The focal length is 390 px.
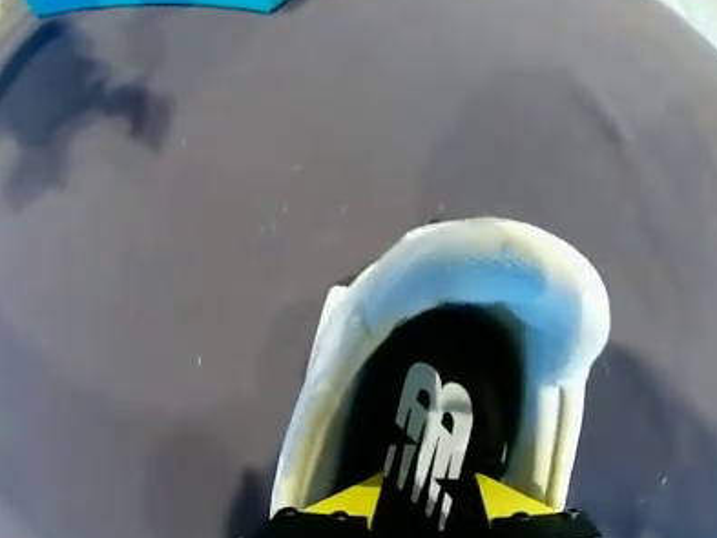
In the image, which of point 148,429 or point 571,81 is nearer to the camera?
point 148,429

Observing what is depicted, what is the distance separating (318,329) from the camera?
0.170m

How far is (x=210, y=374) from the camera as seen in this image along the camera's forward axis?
6.48 inches

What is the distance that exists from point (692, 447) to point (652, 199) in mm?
168

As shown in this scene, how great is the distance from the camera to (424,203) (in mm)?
186

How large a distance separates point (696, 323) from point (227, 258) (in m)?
0.279

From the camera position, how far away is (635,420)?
15.9cm

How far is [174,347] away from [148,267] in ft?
0.143

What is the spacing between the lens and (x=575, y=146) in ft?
0.657

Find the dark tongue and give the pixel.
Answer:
(429,416)

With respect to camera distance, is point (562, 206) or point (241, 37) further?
point (241, 37)

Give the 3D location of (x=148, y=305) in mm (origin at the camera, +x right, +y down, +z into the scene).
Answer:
(-106, 13, 172)

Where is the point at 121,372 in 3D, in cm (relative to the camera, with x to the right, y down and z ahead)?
(-12.3, 4.5, 16.4)

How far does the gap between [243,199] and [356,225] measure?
0.193 feet

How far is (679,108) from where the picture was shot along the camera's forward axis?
0.221 metres

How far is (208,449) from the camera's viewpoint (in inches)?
6.14

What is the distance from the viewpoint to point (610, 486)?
0.150m

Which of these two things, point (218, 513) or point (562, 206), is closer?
point (218, 513)
